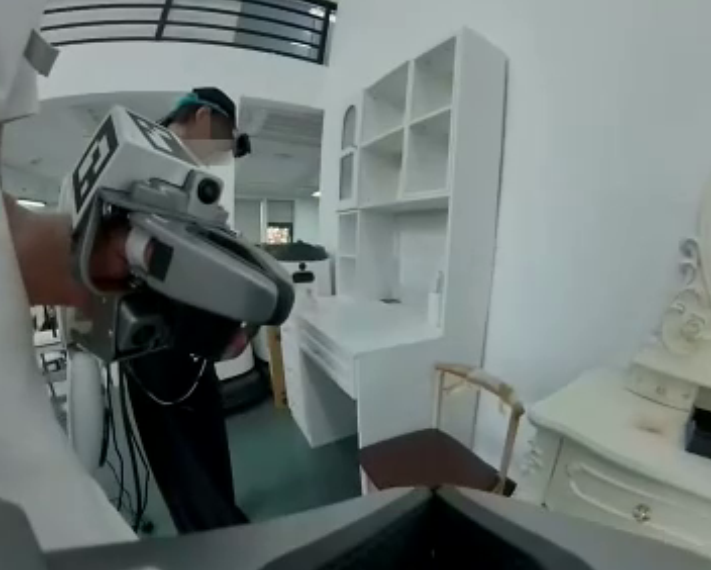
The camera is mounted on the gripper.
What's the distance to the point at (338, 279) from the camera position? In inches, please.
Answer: About 77.0 in.
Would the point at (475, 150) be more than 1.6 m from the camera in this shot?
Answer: No.
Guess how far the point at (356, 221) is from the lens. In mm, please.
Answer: It's 1766 mm away.
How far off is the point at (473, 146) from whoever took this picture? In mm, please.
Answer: Maybe 1053 mm.
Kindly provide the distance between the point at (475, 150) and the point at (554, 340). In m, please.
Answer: Looks like 0.768 m.
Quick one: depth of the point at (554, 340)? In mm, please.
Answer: Roughly 922 mm.
